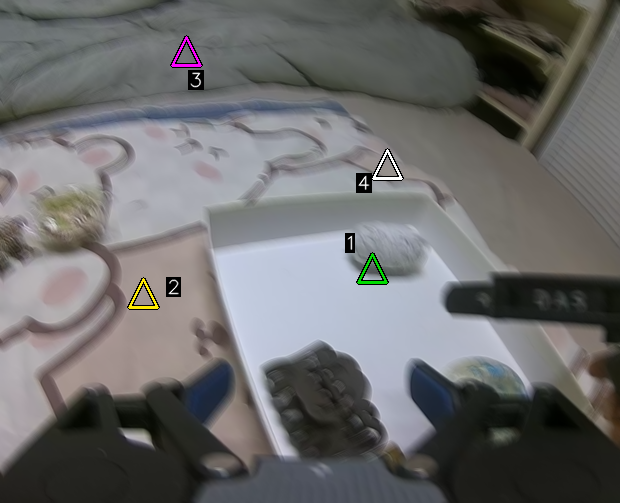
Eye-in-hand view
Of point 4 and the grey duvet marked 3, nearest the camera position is point 4.
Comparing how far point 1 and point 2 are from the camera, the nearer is point 2.
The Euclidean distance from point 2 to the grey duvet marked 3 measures 60.0 centimetres.
